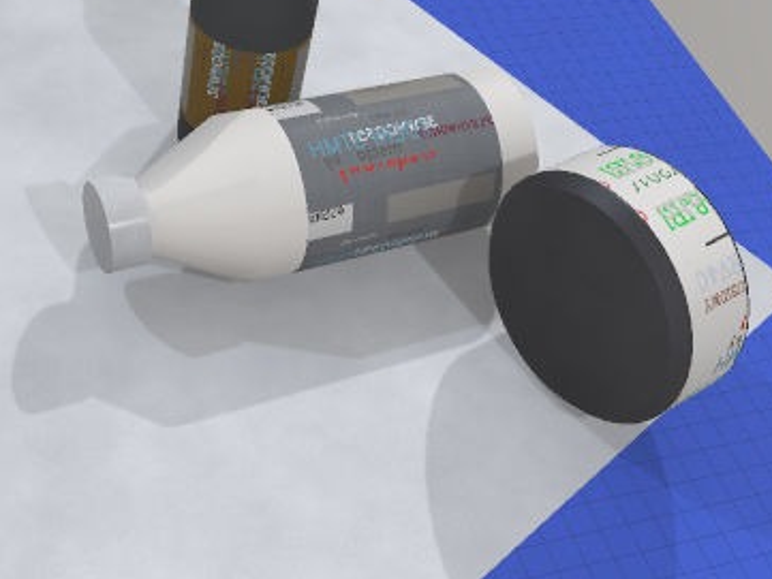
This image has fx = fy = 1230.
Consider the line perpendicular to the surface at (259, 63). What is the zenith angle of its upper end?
Around 90 deg.

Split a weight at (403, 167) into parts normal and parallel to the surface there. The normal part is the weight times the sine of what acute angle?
Around 46 deg.

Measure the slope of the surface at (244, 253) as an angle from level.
Around 86 deg.

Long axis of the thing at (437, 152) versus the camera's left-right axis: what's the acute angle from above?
Around 27 deg.

